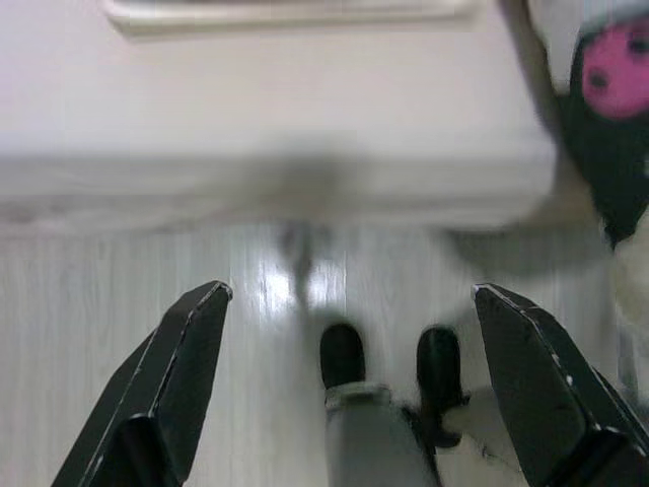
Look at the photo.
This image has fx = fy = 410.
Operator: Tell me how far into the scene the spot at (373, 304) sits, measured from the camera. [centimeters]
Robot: 66.4 cm
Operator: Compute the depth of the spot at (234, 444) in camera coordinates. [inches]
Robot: 25.8 in
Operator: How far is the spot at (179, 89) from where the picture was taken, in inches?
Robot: 9.1 in
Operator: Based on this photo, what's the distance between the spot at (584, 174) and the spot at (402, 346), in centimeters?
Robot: 47.8 cm
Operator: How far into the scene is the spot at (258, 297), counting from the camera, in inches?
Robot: 26.3 in
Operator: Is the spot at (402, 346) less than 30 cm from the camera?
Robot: nope
